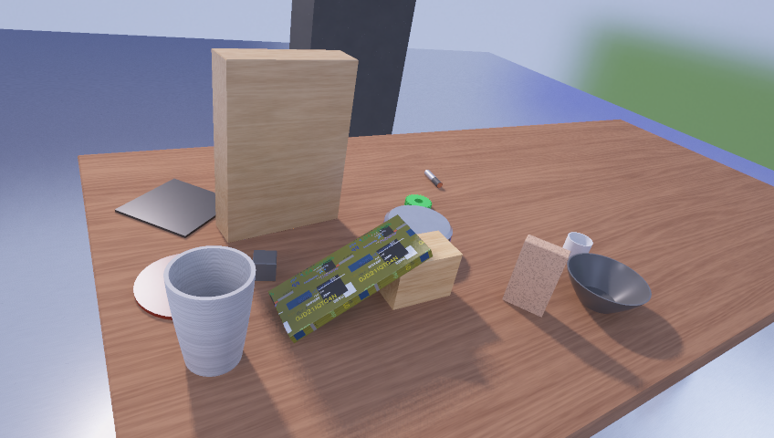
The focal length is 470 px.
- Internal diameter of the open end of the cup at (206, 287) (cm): 5.8 centimetres
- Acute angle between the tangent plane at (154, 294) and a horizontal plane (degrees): 0°
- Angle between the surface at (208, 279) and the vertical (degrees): 5°
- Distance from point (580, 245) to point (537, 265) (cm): 15.7 centimetres
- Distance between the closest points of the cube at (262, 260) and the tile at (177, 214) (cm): 9.0 centimetres
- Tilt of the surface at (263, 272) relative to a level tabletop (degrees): 90°
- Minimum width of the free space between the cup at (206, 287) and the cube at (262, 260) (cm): 7.3 centimetres
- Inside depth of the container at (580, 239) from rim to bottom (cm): 1.9 centimetres
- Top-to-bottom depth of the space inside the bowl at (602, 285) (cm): 3.3 centimetres
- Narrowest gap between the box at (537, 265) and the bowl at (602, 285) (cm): 3.1 centimetres
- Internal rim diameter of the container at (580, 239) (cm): 3.1 centimetres
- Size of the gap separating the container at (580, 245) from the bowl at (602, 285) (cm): 3.6 centimetres
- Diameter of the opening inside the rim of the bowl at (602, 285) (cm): 9.0 centimetres
